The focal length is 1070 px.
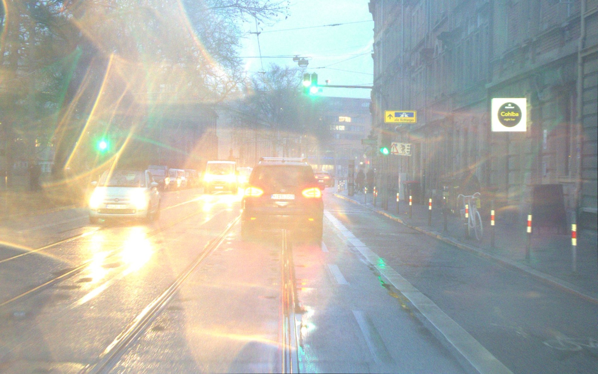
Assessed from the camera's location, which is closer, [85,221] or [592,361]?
[592,361]

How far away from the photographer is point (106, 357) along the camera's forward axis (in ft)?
28.3

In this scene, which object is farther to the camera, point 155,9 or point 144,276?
point 155,9

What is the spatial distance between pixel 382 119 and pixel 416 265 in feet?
20.8

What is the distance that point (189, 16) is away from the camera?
40.8 metres

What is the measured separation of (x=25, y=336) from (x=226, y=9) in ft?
113

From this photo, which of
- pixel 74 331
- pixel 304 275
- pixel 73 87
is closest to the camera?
pixel 74 331

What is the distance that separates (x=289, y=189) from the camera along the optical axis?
909 inches

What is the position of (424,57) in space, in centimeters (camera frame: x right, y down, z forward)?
(535, -524, 4486)

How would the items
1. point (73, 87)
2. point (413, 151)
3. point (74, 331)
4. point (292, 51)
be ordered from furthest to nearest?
point (413, 151), point (292, 51), point (73, 87), point (74, 331)

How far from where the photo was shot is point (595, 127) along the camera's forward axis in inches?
937

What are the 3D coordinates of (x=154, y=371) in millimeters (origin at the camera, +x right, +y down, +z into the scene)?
(-1076, 1416, 8063)

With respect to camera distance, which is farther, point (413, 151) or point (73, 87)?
point (413, 151)

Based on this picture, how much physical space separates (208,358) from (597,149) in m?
16.9

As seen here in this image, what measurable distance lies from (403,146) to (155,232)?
23.8 metres

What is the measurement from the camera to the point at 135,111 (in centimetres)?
6296

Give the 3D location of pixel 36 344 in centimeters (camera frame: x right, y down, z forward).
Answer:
(-224, 138, 919)

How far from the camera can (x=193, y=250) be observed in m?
20.0

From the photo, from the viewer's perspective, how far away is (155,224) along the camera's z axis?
1138 inches

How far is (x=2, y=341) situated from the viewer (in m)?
9.19

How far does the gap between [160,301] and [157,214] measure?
1676 centimetres

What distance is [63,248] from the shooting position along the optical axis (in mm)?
19564

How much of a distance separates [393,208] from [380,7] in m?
8.40
